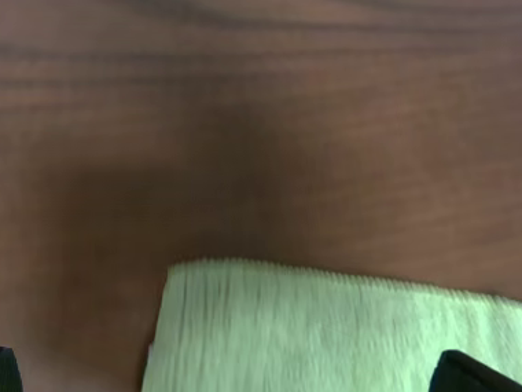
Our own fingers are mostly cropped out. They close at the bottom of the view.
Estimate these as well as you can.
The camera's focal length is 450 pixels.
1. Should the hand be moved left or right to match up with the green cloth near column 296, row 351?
Right
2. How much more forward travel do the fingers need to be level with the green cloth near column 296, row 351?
Approximately 2.6 in
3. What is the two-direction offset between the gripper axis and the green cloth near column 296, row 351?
Right: 1.2 in, down: 2.2 in
